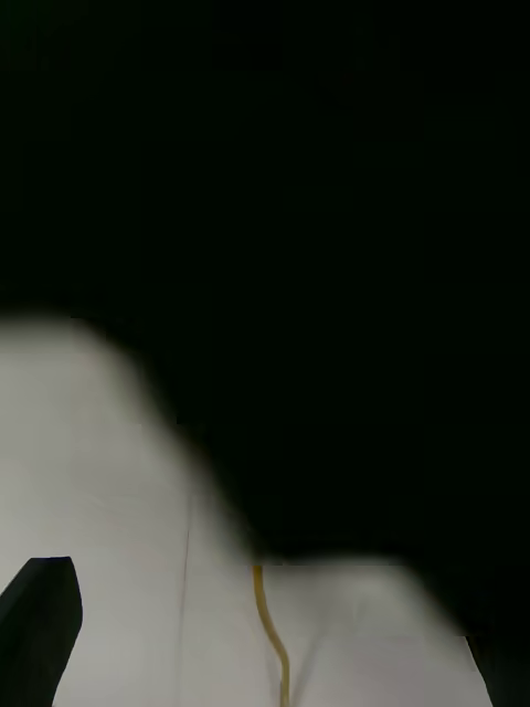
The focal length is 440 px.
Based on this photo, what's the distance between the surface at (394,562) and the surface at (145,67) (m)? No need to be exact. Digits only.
0.18

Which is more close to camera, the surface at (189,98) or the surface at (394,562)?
surface at (189,98)

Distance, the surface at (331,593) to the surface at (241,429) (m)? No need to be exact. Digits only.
0.07

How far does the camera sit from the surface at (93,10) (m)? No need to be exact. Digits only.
0.13

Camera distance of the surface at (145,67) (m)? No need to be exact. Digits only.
0.13

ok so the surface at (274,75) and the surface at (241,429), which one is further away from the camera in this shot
surface at (241,429)

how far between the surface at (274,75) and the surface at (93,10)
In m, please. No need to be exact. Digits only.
0.06

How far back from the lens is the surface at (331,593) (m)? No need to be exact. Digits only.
0.17

